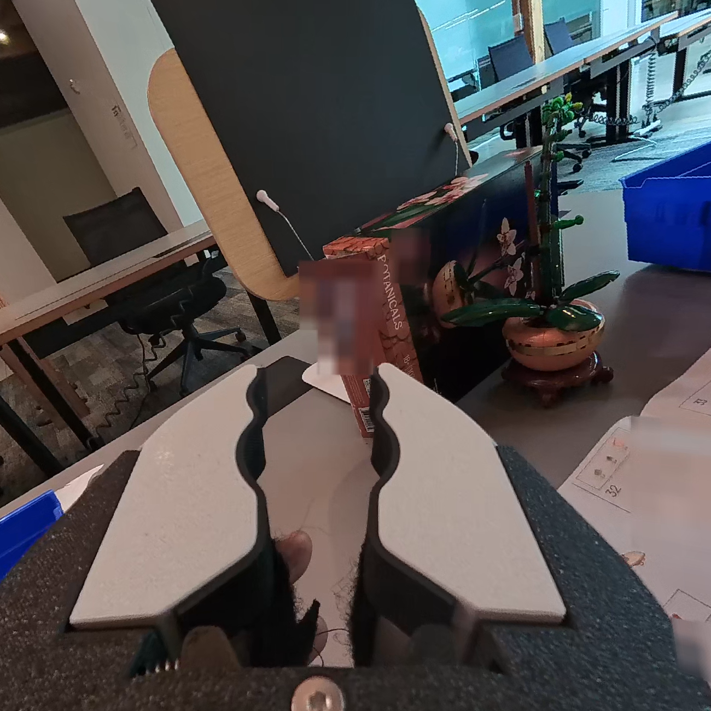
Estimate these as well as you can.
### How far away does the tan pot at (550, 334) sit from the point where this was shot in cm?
39.7 cm

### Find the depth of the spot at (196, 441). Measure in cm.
9.1 cm

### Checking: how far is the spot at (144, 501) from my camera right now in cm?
7.6 cm

